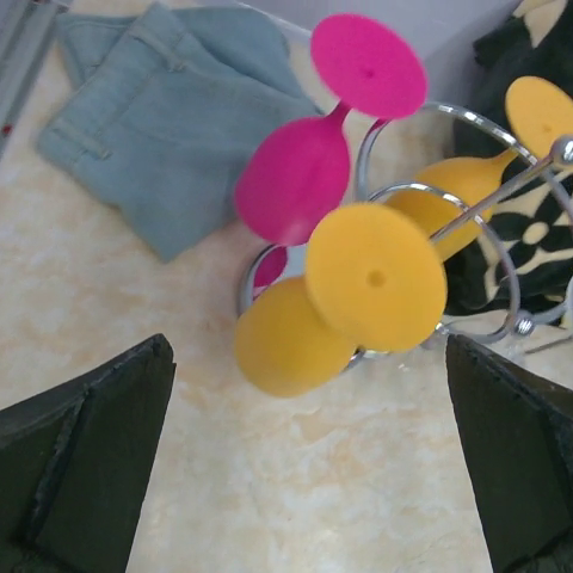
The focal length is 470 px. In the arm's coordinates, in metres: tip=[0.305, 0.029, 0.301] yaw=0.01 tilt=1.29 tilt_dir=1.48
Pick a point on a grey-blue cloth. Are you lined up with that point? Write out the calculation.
Grey-blue cloth: at (185, 90)
Where the gripper would land if lowered straight down: (200, 433)
Gap right in the image ≈ -0.051 m
Gap up in the image ≈ 0.321 m
Image right, in the arm's axes = (cos(yaw), sin(yaw)) = (cos(0.01), sin(0.01)) = (1.000, 0.010)
Image up, in the arm's axes = (-sin(yaw), cos(yaw)) = (-0.010, 1.000)
Move = gap right × image right + gap up × image up = -0.051 × (1.000, 0.010) + 0.321 × (-0.010, 1.000) = (-0.054, 0.320) m
Target = tip + move = (0.305, 0.029) + (-0.054, 0.320) = (0.251, 0.349) m
Distance to move = √((-0.054)² + 0.320²) = 0.325 m
Lined up (within 0.02 m)? 0.325 ≥ 0.02, so no
